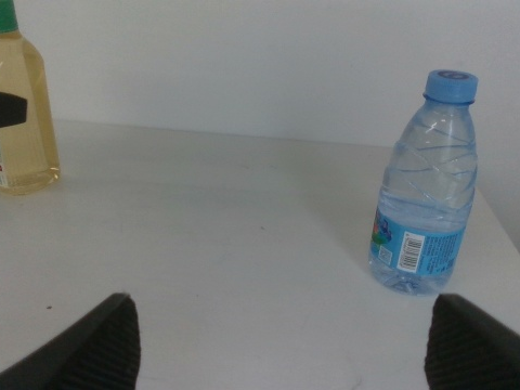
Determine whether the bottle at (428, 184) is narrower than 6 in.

Yes

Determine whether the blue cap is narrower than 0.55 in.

No

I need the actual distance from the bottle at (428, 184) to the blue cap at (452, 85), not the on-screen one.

2.7 in

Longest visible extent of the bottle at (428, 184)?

6.6 in

